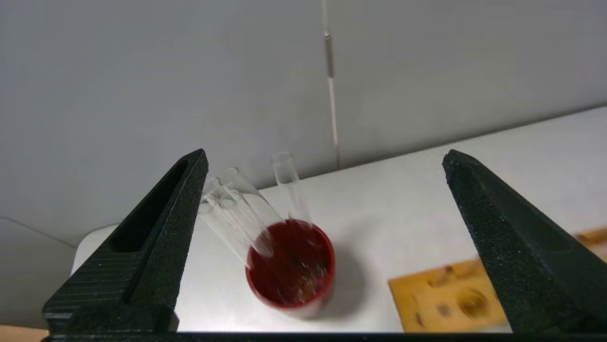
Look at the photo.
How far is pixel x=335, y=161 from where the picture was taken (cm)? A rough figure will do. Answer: 42
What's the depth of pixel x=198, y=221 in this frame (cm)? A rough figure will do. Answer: 42
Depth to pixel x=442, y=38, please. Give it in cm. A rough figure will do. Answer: 29
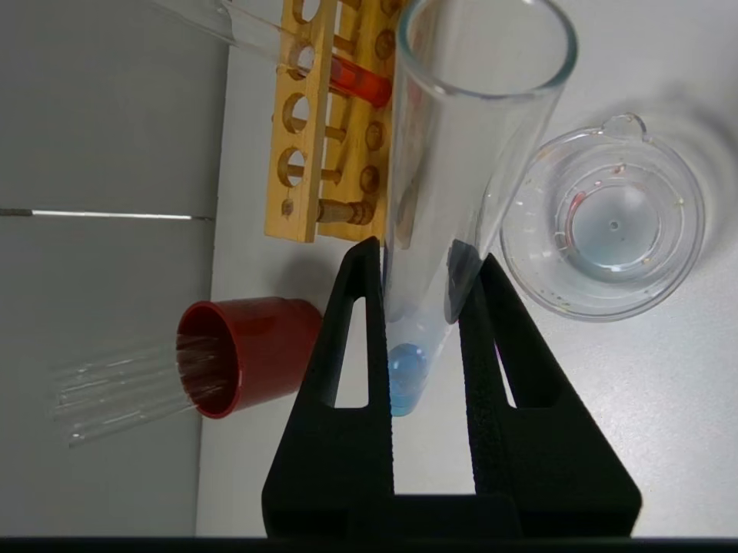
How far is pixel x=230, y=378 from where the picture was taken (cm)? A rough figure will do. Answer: 38
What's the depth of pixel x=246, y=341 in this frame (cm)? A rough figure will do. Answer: 33
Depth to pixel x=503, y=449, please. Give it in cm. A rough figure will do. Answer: 7
